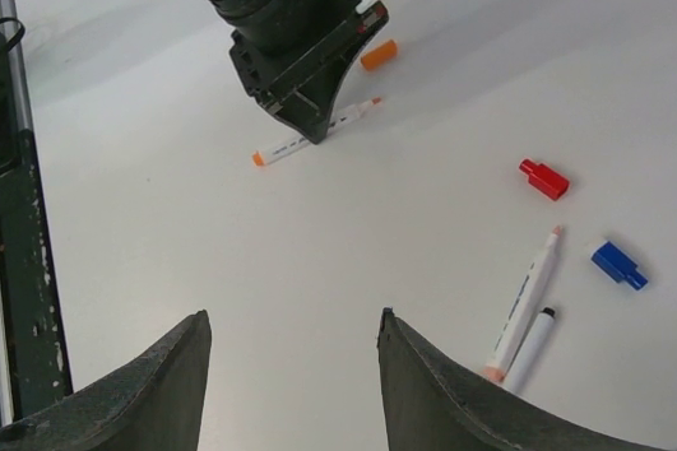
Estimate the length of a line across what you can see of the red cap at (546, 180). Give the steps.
True size ≈ 3.4 cm
Endpoints: (522, 164), (564, 192)
Size in pixels = √((564 − 522)² + (192 − 164)²) = 50 px
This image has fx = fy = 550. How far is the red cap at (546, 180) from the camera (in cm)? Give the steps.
Depth = focal length × true size / size in pixels = 550 × 3.4 / 50 = 37.4 cm
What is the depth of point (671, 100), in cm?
37.7
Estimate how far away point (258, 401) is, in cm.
37.6
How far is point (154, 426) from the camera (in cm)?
9.4
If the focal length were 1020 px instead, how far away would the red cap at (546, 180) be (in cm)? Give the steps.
Depth = focal length × true size / size in pixels = 1020 × 3.4 / 50 = 69.4 cm
